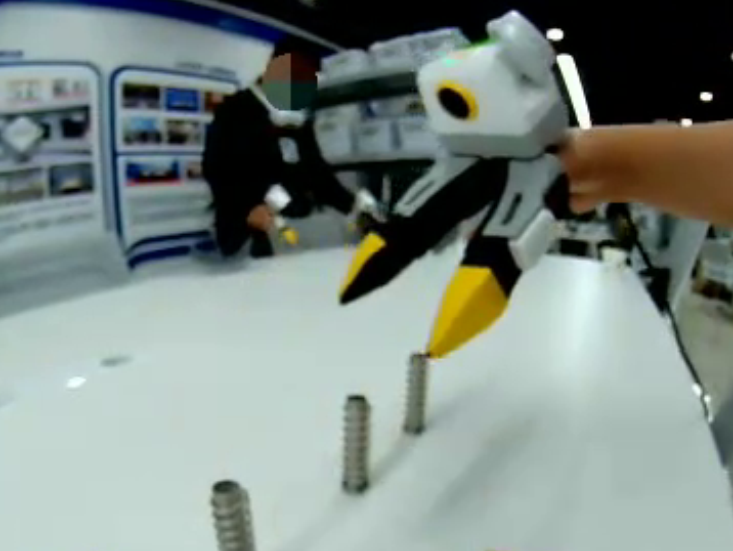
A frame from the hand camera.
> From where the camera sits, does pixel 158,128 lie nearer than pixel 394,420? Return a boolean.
false
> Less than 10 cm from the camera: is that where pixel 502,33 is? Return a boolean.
false
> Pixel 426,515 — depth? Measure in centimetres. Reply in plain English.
The distance from the camera to pixel 426,515 comes out to 20.6 cm.
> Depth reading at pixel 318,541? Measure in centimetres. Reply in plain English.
Pixel 318,541 appears at a camera distance of 18.4 cm.
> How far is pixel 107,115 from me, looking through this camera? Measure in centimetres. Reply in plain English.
The estimated depth of pixel 107,115 from the camera is 189.9 cm.
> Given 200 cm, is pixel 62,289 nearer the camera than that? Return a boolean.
true
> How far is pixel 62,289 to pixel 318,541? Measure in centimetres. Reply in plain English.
The distance from pixel 62,289 to pixel 318,541 is 99.6 cm.
